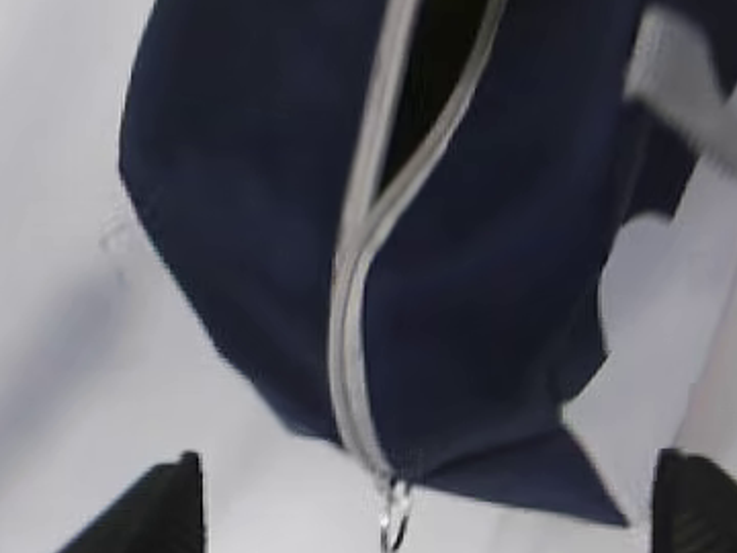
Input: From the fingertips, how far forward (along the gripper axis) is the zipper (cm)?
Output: 11.7 centimetres.
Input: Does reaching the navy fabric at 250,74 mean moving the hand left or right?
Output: Left.
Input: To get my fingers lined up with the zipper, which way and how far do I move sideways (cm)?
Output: 0.9 centimetres to the left.
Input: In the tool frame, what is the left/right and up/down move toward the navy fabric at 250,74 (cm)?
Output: 3.5 centimetres to the left and 2.9 centimetres up.
